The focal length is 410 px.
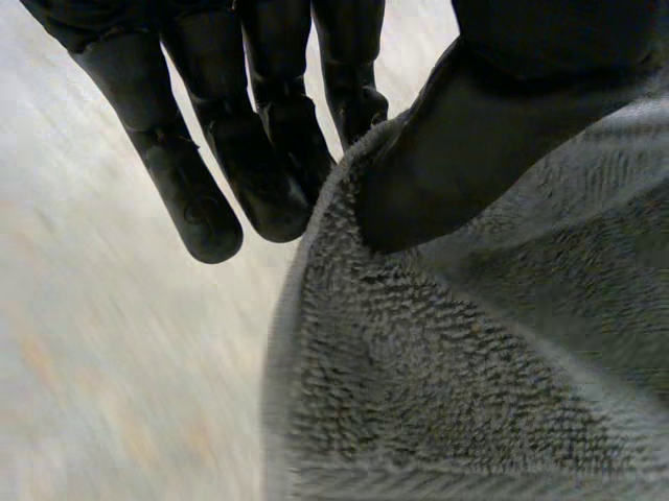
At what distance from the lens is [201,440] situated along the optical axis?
1.482ft

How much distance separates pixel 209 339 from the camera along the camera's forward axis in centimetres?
49.0

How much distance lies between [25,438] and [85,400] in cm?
6.3

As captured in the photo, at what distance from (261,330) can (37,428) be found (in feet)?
0.833

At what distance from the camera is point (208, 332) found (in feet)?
1.615

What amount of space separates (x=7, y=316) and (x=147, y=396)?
184mm

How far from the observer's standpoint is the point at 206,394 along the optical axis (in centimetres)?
46.9

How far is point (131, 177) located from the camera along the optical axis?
0.542 meters

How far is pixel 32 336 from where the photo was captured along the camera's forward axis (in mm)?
459

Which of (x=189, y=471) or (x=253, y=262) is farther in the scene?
(x=253, y=262)

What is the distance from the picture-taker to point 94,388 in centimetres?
45.2

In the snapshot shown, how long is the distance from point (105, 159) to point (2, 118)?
14.4cm

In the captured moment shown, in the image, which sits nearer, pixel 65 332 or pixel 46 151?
pixel 65 332

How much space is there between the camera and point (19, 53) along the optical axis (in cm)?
57.8

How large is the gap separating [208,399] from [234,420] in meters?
0.038

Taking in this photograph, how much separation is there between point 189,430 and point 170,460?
0.034m

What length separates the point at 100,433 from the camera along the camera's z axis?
0.438 m

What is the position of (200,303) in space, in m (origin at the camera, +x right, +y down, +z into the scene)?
(-0.166, 0.060, 0.502)

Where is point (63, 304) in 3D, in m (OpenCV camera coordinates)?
(-0.318, 0.059, 0.475)

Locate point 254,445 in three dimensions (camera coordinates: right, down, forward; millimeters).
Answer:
(-91, 216, 461)
